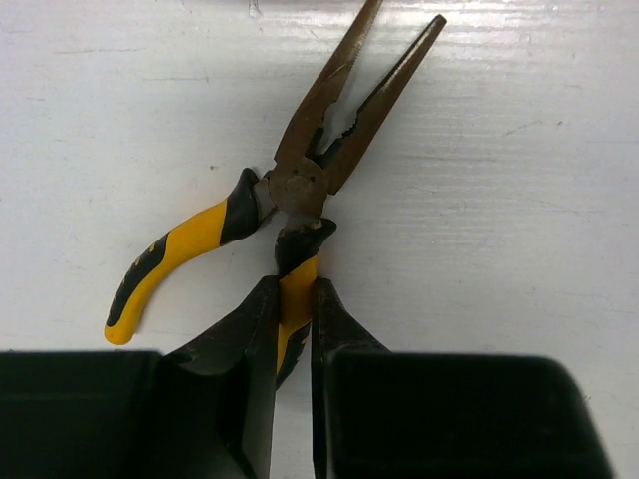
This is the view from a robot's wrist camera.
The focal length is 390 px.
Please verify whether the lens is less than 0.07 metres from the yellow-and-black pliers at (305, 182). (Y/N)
N
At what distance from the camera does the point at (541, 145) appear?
Looks like 12.1 centimetres.
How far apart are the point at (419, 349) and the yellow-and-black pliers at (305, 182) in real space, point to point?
About 8.5 centimetres.
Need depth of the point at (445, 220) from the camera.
13.4 centimetres.
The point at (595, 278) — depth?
About 13.6 centimetres from the camera.
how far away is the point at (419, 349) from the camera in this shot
15.8 centimetres, roughly.
